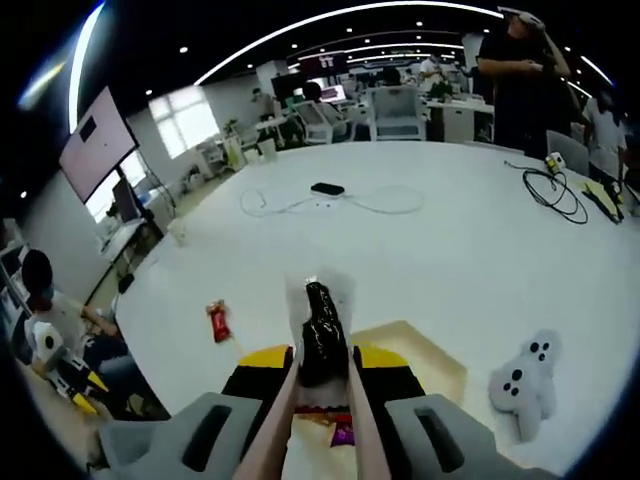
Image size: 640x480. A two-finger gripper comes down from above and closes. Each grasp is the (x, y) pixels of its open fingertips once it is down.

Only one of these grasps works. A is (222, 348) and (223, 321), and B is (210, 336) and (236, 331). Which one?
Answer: B

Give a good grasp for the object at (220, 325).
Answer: [[209, 326], [230, 316]]

